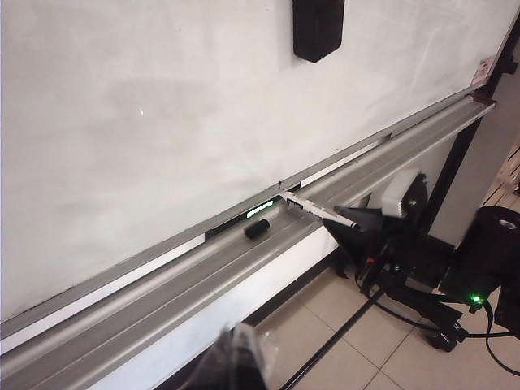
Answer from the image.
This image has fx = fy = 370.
Prompt: Along the approach direction, how far must the gripper still advance to reach the whiteboard seen at x=163, y=122? (Unit: centimetres)
Response: 24.4 cm

Prompt: How far left/right must the TCP travel to sit in line with the whiteboard seen at x=163, y=122? (Unit: centimetres)
Response: 8.2 cm to the left

